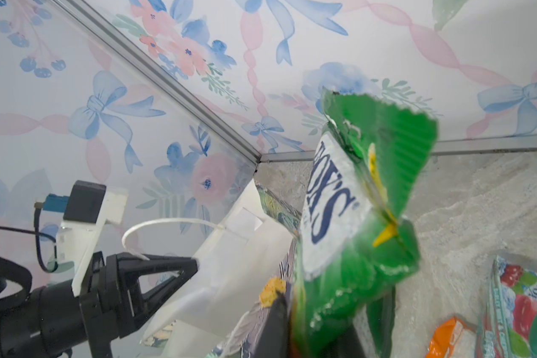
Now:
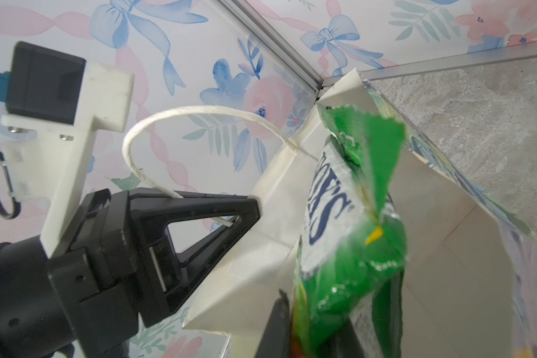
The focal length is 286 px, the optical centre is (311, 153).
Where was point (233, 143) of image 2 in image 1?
[180, 209]
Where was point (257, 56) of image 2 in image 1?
[205, 139]
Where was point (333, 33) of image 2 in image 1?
[265, 126]
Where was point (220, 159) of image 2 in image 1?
[167, 224]
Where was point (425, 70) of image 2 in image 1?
hidden
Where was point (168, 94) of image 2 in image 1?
[126, 172]
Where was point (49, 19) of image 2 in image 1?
[37, 121]
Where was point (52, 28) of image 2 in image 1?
[38, 127]
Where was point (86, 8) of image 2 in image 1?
[67, 111]
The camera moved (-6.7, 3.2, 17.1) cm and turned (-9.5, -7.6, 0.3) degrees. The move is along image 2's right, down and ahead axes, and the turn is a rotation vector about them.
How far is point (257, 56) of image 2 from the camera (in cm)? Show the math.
Match in image 1: (205, 139)
Lens distortion: small, but non-square pixels can throw off triangulation
Depth ≈ 62.6 cm
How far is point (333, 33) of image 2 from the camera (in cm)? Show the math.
Match in image 1: (265, 126)
Lens distortion: small, but non-square pixels can throw off triangulation
Depth ≈ 55.9 cm
